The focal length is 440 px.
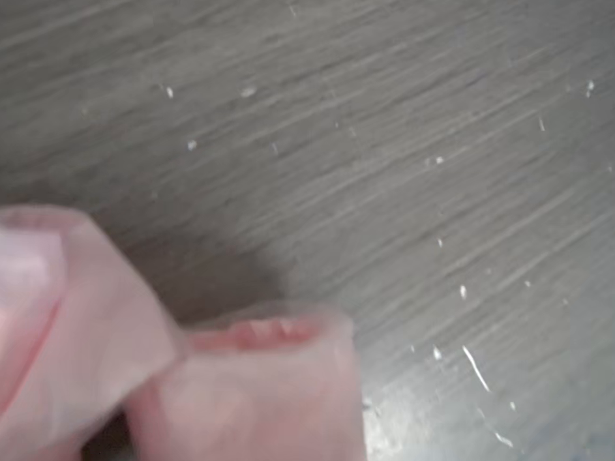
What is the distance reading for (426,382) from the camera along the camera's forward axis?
13.7cm

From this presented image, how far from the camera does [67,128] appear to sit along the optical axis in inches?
4.15

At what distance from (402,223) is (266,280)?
0.148 feet

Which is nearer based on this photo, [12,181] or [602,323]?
[12,181]

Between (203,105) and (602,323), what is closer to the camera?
(203,105)

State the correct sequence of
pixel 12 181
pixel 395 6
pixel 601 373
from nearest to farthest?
pixel 12 181 < pixel 395 6 < pixel 601 373

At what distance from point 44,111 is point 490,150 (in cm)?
12.9

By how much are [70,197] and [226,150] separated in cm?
4.1

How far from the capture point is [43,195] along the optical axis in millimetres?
103

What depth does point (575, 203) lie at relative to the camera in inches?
6.20

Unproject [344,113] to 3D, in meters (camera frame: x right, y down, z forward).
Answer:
(0.010, -0.032, 0.130)

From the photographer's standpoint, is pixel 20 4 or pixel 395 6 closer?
pixel 20 4

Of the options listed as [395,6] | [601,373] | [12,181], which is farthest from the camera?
[601,373]

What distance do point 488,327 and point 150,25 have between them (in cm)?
13.1

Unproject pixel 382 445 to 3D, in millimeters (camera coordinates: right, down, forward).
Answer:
(23, 62, 132)

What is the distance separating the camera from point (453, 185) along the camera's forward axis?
5.57 inches

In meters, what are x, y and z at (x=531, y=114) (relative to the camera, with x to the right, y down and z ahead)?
(0.074, -0.036, 0.152)

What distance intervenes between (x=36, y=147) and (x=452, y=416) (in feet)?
0.459

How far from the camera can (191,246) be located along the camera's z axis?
0.114 metres

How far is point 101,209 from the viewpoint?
0.352 feet

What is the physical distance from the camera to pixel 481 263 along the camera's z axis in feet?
0.474

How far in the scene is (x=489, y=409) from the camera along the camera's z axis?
0.476 feet

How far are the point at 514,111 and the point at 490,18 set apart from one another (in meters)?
0.029
